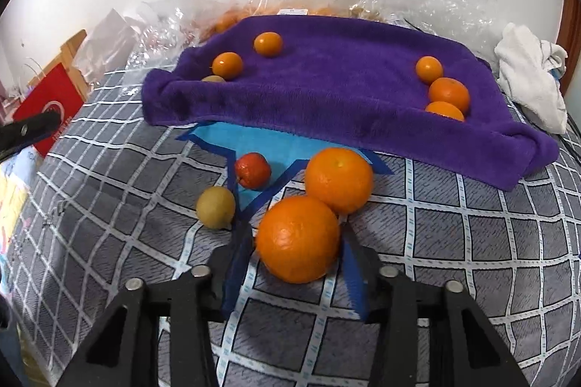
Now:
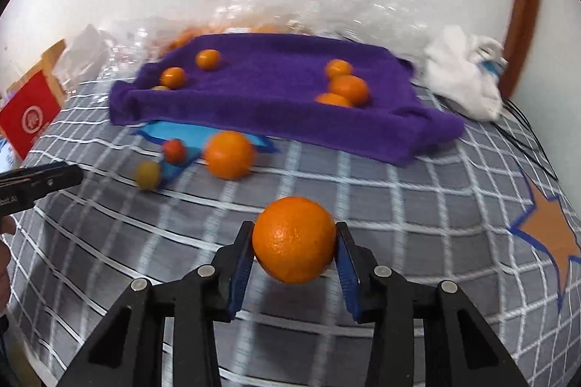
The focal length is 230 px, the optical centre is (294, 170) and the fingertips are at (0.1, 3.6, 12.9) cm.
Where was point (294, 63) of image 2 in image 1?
[368, 54]
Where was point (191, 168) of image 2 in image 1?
[278, 195]
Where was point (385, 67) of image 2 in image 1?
[467, 67]
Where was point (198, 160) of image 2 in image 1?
[289, 183]
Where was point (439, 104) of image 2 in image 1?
[520, 114]
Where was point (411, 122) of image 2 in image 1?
[522, 146]
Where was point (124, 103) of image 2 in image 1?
[164, 97]
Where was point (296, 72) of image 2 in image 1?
[373, 65]
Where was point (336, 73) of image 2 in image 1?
[428, 72]
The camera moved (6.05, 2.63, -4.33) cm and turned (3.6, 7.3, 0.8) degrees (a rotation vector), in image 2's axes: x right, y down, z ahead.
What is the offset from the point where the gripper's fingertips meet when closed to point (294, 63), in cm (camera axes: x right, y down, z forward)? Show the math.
In image 1: (368, 54)
Lens distortion: too large to triangulate
Estimated depth ≈ 31.3 cm
Right of the camera ≈ 0.1 cm
Down from the camera ≈ -15.7 cm
From the fingertips = (right, down, depth) − fingertips = (0.1, -15.7, 31.3) − (0.1, 3.6, 12.9) = (0.0, -19.3, 18.4) cm
Between the fingers? no
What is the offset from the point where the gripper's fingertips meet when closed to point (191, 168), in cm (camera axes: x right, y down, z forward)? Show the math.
In image 1: (278, 195)
Lens distortion: too large to triangulate
Estimated depth ≈ 18.4 cm
Right of the camera ≈ -8.8 cm
Down from the camera ≈ -0.1 cm
From the fingertips = (right, down, depth) − fingertips = (-8.8, -0.1, 18.4) − (0.1, 3.6, 12.9) = (-8.9, -3.7, 5.5) cm
Between the fingers? no
